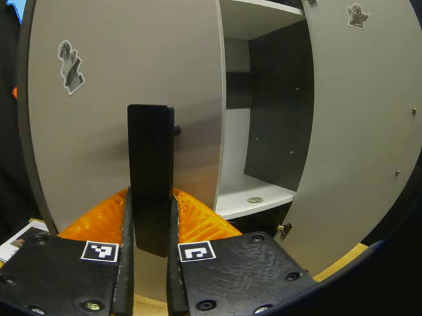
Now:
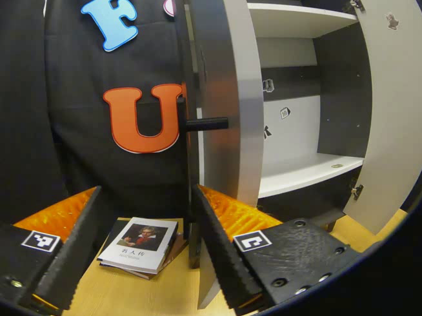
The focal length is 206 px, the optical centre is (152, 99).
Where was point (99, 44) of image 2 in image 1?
[16, 37]
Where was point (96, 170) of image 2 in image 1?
[5, 167]
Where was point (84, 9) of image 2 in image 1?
[9, 0]
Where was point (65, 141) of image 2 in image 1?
out of view
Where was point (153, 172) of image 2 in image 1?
hidden
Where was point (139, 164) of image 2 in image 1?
hidden
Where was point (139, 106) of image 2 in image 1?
hidden
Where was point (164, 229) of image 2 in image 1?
hidden
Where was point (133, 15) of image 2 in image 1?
hidden
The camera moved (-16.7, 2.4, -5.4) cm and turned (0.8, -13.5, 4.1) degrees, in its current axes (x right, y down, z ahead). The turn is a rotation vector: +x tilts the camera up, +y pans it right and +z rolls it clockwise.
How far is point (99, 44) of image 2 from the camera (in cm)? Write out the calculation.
Same point in image 1: (16, 37)
Lens distortion: too large to triangulate
Depth by eye ≈ 79.6 cm
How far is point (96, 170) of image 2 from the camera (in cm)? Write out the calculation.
Same point in image 1: (5, 167)
Lens distortion: too large to triangulate
Depth by eye ≈ 80.1 cm
